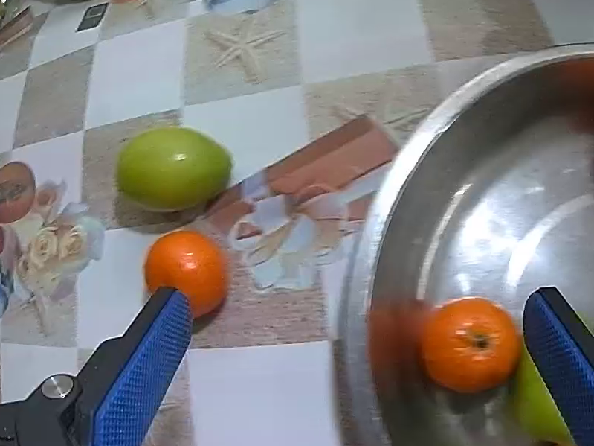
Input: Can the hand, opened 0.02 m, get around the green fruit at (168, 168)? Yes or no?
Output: no
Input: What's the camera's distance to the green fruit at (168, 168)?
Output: 0.184 m, roughly.
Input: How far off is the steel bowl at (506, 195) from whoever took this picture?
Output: 0.193 m, roughly.
